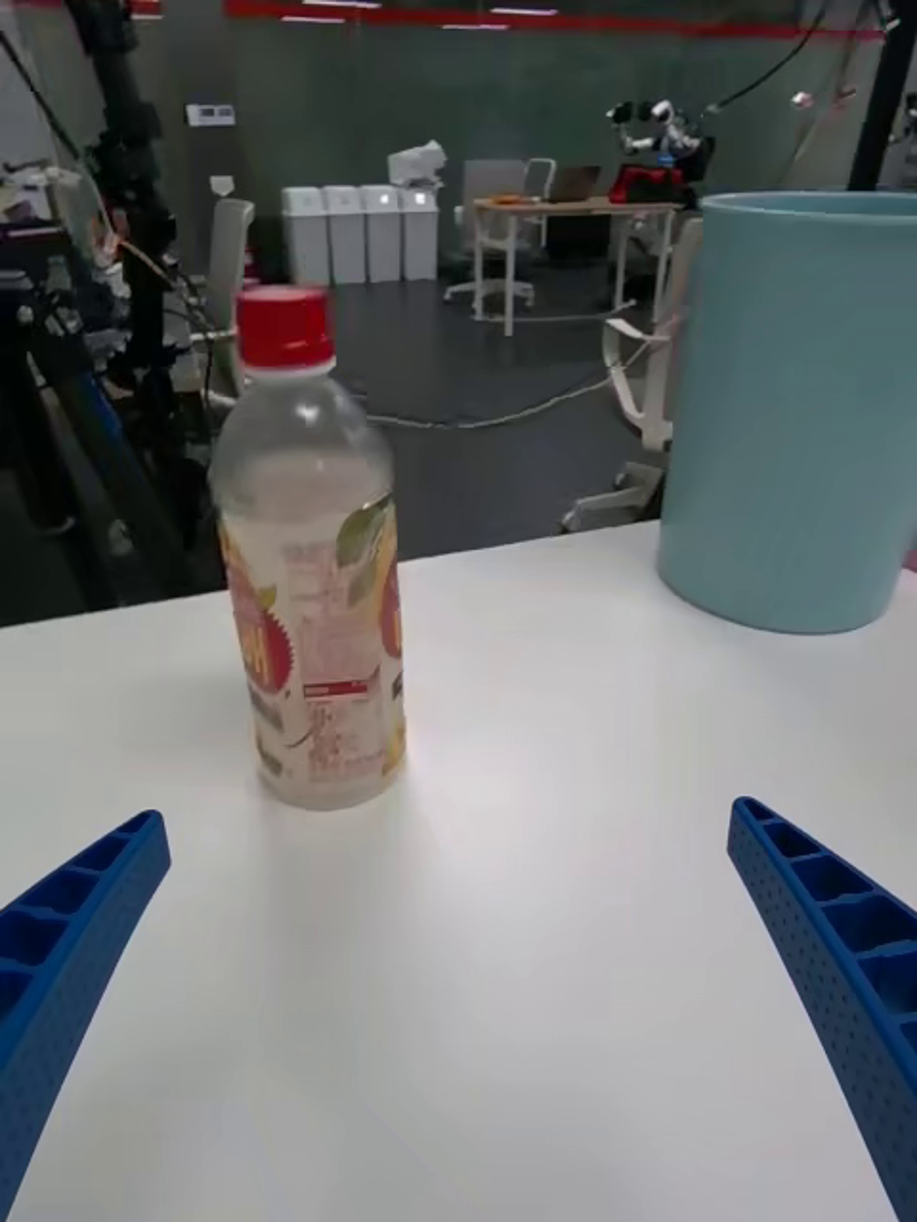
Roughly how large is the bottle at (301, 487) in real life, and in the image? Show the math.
Physical size ≈ 20.5 cm
Edge pixels: (288, 286), (324, 808)
Apparent size = √((324 - 288)² + (808 - 286)²) = 523 px
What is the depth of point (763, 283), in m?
0.360
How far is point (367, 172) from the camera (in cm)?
609.2
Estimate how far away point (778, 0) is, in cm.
654.7
